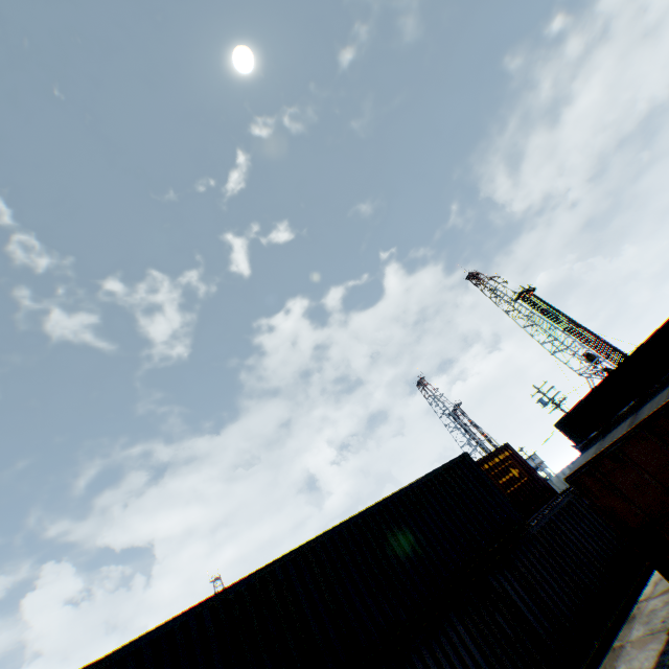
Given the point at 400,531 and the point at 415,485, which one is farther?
the point at 415,485

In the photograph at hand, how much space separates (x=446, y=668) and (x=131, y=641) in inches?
281

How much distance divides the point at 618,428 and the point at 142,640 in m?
12.4

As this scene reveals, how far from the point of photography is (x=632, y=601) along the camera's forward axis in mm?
10297

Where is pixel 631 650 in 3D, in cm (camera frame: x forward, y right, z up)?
(830, 738, -785)

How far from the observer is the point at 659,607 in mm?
9102

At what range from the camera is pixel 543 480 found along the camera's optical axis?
16281 millimetres

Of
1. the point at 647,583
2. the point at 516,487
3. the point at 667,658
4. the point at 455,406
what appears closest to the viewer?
the point at 667,658

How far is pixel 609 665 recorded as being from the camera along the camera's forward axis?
8.41 metres

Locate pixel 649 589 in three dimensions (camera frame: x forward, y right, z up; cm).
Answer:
(1034, 974, -787)

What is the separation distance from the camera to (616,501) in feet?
28.1

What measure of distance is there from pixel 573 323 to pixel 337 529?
57467 millimetres

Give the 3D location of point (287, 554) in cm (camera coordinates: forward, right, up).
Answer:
(886, -123, -583)

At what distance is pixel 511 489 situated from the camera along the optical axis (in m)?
15.5

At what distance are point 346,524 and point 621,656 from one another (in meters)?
7.42

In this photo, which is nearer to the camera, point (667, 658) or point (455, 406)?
point (667, 658)

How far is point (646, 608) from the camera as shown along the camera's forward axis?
9.48 meters

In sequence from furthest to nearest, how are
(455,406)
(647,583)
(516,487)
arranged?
(455,406) > (516,487) > (647,583)

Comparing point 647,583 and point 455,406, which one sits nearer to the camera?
point 647,583

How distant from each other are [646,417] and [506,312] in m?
55.8

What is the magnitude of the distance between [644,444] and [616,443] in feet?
1.74

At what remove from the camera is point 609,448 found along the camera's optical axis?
845 cm

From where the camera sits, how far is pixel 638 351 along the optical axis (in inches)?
794
